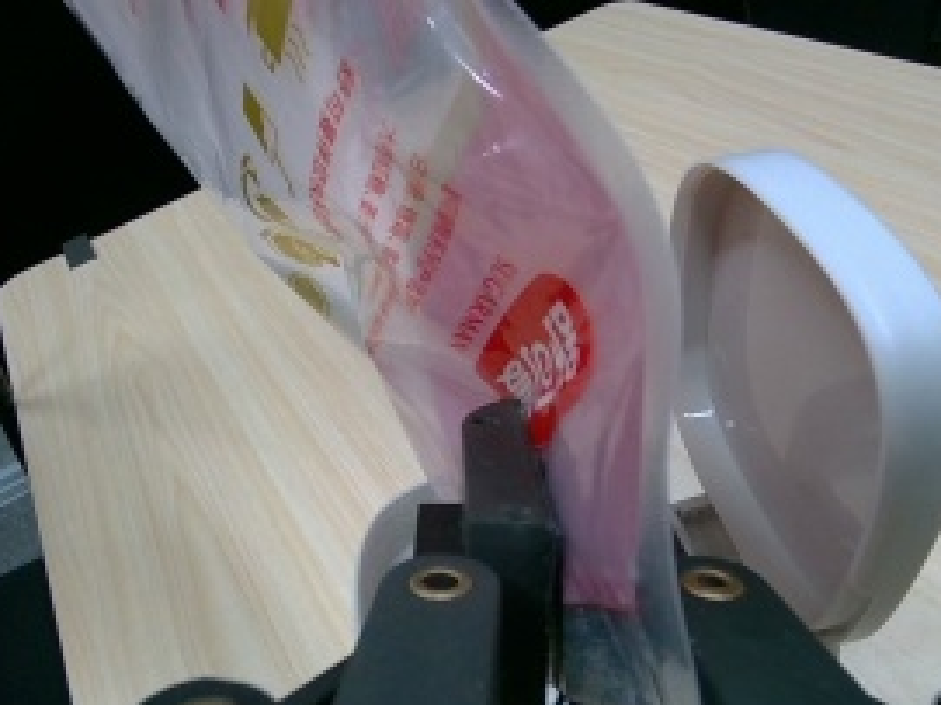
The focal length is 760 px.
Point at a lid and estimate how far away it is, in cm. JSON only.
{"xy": [821, 390], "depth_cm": 12.0}
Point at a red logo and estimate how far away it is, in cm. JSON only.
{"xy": [533, 362], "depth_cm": 9.6}
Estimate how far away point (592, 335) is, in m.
0.081
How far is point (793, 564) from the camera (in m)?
0.147
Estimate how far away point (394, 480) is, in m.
0.335
